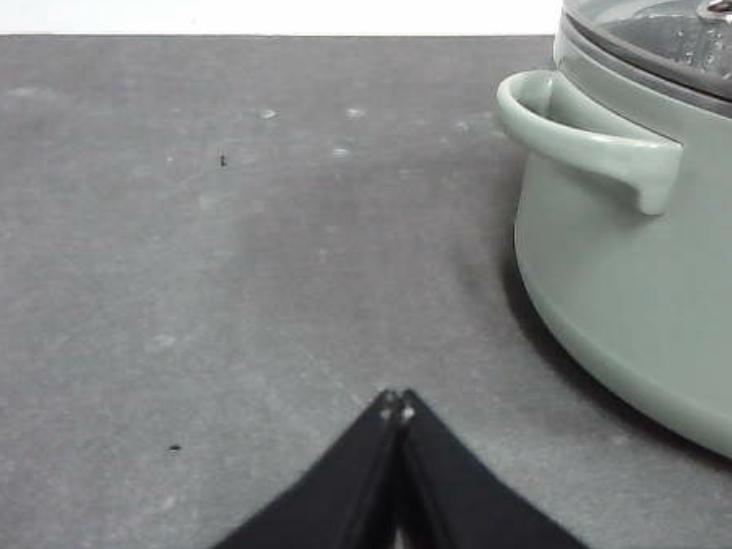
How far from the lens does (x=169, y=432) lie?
0.930 feet

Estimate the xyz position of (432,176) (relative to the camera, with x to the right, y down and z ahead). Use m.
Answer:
(0.043, -0.063, 0.469)

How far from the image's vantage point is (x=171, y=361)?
317 millimetres

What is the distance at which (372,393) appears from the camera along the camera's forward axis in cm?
30.3

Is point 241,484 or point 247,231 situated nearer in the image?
point 241,484

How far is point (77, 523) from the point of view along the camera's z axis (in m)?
0.250

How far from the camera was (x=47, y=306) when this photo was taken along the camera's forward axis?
348 mm

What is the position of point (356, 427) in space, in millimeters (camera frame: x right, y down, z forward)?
(-1, 24, 115)

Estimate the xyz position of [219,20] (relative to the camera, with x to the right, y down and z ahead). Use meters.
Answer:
(-0.140, -0.245, 0.715)

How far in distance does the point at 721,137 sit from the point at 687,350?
7.2 centimetres

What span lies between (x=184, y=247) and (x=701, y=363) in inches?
10.24

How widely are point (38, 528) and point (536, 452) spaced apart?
0.572 ft

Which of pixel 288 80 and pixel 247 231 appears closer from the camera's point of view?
pixel 247 231

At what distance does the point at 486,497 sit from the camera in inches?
3.58

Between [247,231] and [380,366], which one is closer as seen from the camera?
[380,366]

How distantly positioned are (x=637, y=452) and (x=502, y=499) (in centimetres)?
20.8

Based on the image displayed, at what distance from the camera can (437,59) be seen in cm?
66.8

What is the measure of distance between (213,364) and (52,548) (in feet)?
0.312

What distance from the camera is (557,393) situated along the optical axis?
0.303m

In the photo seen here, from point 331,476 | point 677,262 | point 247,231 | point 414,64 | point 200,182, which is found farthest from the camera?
point 414,64

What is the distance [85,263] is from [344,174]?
16.7 cm

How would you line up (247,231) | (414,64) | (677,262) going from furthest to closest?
1. (414,64)
2. (247,231)
3. (677,262)

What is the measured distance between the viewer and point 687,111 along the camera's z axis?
8.44 inches
